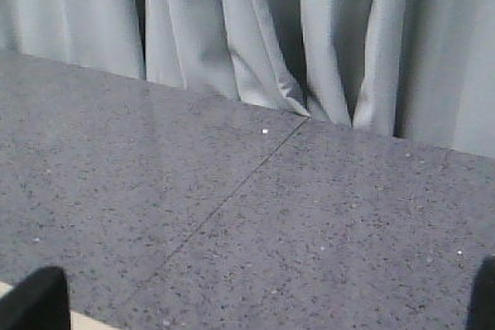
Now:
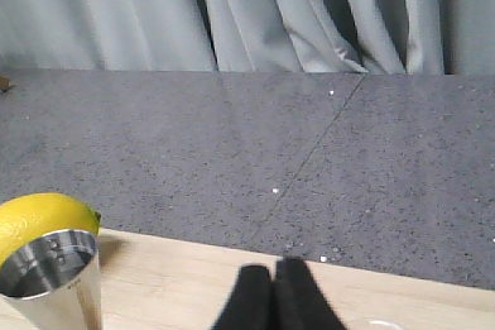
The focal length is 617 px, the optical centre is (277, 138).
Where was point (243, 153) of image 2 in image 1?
[144, 186]
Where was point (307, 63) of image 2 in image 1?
[245, 92]
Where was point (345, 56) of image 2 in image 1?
[288, 93]
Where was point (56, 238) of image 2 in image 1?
out of view
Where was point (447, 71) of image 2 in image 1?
[396, 134]
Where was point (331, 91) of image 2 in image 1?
[264, 130]
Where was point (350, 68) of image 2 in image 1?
[291, 108]
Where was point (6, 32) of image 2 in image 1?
out of view
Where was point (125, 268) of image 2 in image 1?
out of view
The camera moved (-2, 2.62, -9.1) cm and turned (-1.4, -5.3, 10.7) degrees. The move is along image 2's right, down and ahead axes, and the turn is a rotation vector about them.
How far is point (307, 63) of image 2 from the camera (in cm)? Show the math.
Match in image 1: (245, 92)
Lens distortion: small
Corrected for the turn = (245, 92) rotated by (1.4, 5.3, -10.7) degrees = (292, 78)
Shift in x = 292 - 307 = -15 px
Pixels from centre = 292 - 277 = 15 px
Depth = (focal length × move right - pixels from centre × move ahead) / shift = (617 × (-2) - 15 × (-9.1)) / (-15) = (-1234 - (-136.5)) / (-15) = -1097.5 / (-15) = 73.2 cm
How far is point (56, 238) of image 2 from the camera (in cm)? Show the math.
Match in image 1: out of view, so can't triangulate
Depth by eye ≈ 30.4 cm
